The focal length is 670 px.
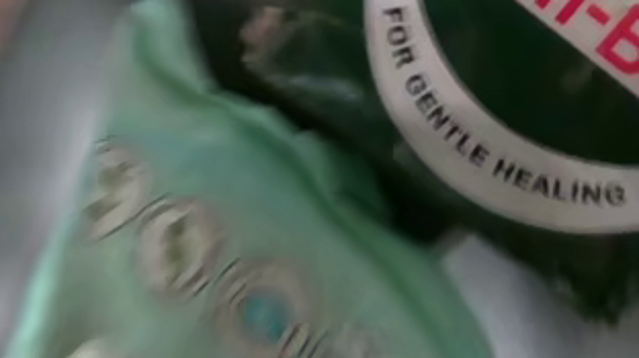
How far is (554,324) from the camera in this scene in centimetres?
11.9

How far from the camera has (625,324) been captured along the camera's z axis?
4.56 inches

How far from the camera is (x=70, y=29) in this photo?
0.390 feet

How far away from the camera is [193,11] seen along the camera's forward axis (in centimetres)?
11.4

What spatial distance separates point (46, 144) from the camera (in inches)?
5.01

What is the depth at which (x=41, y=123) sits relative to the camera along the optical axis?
125 millimetres
